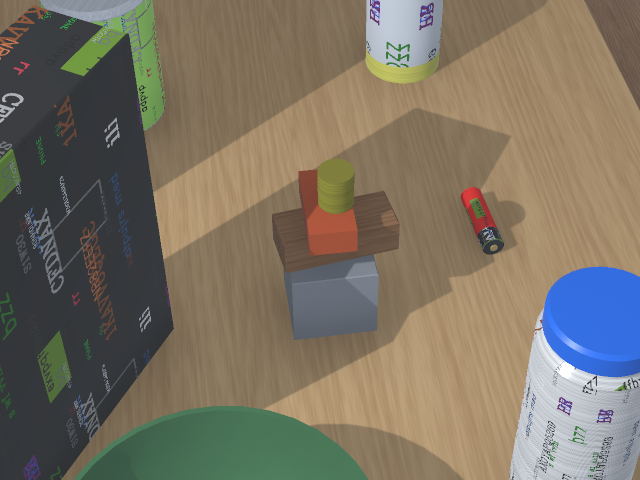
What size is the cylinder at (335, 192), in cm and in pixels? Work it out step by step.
Real size: about 3.0 cm
Edges: (335, 159), (335, 213)
Apparent size = 213 - 159 = 54 px
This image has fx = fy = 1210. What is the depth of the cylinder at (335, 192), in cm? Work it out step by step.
Distance from the camera = focal length * real size / apparent size = 1210 * 3.0 / 54 = 67.2 cm
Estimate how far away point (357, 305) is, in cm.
71.9
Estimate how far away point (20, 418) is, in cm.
60.4
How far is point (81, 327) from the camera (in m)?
0.633
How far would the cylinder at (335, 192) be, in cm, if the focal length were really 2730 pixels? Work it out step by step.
Distance from the camera = focal length * real size / apparent size = 2730 * 3.0 / 54 = 151.7 cm
